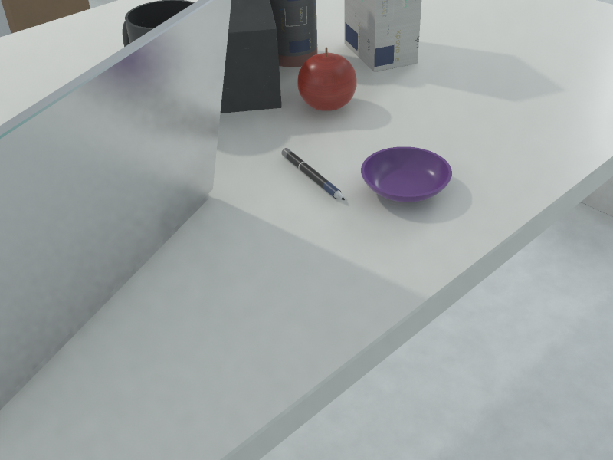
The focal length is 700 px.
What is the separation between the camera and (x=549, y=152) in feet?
2.38

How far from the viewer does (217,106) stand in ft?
2.00

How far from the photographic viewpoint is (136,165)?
0.52 meters

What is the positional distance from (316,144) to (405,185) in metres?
0.12

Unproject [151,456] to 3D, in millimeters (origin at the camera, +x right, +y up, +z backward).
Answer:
(-101, -147, -457)

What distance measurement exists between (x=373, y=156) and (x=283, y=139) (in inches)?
4.63

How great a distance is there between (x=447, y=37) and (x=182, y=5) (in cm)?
37.3

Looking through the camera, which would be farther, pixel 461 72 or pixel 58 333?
pixel 461 72

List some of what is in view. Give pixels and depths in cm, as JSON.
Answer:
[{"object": "bowl", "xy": [406, 173], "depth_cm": 69.7}, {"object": "pen", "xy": [313, 174], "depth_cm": 69.4}, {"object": "box", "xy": [251, 59], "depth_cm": 77.8}]

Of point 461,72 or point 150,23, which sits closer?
point 150,23

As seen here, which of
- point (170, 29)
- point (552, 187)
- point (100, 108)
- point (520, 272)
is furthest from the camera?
point (520, 272)

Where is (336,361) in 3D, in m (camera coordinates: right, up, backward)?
(0.022, -0.096, -0.515)

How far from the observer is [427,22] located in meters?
1.00

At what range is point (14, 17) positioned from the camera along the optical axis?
1.86 meters

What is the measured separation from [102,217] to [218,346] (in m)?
0.13

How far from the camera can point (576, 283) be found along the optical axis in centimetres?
189.7

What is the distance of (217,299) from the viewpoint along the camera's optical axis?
0.57 meters

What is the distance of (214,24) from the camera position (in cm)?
53.8
